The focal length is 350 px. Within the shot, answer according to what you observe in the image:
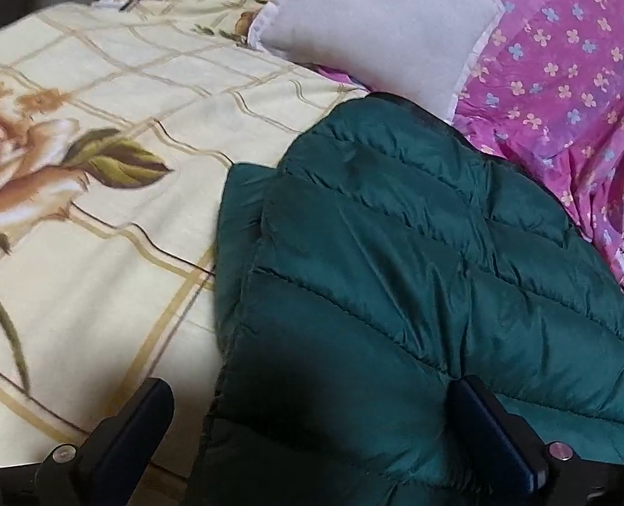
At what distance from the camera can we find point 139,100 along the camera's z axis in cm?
25.4

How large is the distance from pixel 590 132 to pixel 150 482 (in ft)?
3.568

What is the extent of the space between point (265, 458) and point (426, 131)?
0.142 m

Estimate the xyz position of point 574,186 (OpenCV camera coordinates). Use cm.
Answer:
(72.8, -20.2, 74.6)

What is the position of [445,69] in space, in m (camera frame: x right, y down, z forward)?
(0.248, -0.351, 0.549)

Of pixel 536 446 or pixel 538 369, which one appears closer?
pixel 536 446

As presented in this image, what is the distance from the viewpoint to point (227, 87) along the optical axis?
325 millimetres

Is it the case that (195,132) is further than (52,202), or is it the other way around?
(195,132)

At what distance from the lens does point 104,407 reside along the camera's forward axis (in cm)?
10.7

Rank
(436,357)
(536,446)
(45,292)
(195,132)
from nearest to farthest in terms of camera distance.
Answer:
(536,446) < (436,357) < (45,292) < (195,132)

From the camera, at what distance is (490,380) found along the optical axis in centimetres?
10.0

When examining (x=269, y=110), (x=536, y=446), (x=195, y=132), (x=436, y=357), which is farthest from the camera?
(x=269, y=110)

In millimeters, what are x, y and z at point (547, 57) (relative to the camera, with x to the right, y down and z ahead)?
(575, -500, 602)

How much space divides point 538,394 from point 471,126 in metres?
0.801

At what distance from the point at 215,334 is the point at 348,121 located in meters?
0.111

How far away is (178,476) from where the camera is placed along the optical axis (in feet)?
0.332

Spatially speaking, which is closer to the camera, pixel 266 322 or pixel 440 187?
pixel 266 322

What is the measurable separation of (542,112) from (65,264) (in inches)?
38.99

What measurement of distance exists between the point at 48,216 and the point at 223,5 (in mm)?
587

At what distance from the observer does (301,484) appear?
64mm

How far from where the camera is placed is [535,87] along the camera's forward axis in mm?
665

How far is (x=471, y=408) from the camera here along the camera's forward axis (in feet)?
0.266

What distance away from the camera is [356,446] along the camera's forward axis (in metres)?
0.072
